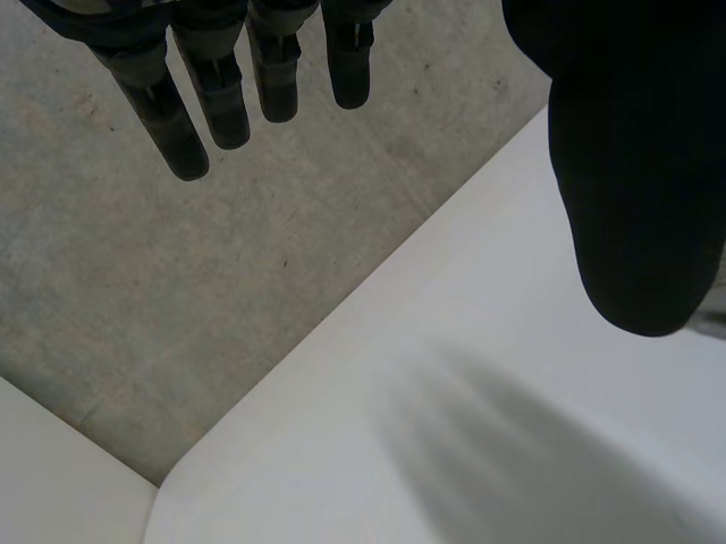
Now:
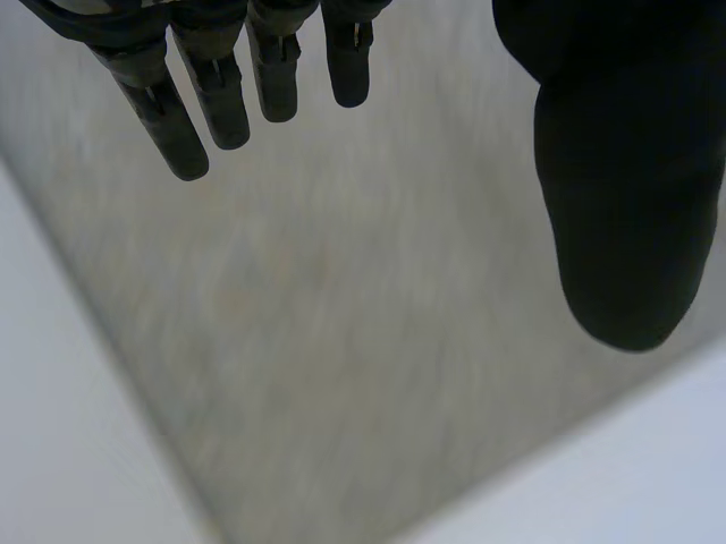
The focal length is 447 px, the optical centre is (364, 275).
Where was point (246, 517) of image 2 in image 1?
[98, 407]
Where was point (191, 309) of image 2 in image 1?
out of view
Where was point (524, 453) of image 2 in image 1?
[365, 276]
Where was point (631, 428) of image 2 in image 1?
[449, 222]
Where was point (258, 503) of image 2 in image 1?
[106, 391]
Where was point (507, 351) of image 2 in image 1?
[325, 178]
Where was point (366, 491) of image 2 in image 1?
[217, 350]
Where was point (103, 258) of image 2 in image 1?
out of view
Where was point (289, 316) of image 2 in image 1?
[70, 191]
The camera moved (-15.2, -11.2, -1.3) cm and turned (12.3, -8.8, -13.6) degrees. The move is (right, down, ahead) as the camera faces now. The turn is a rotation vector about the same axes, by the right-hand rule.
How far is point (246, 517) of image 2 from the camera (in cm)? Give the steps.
Same point in image 1: (98, 407)
Lens distortion: small
With the camera's turn undone = (98, 407) rotated by (-12.3, 8.8, 13.6) degrees = (135, 443)
Parallax in x = 135 - 246 = -111 px
Pixels from centre = 135 - 364 = -229 px
Depth = (focal length × move right - pixels from centre × move ahead) / parallax = (447 × (-15.2) - (-229) × (-1.3)) / (-111) = (-6794.4 - 297.7) / (-111) = -7092.1 / (-111) = 63.9 cm
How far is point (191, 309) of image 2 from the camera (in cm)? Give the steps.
Same point in image 1: out of view, so can't triangulate
Depth by eye ≈ 62.4 cm
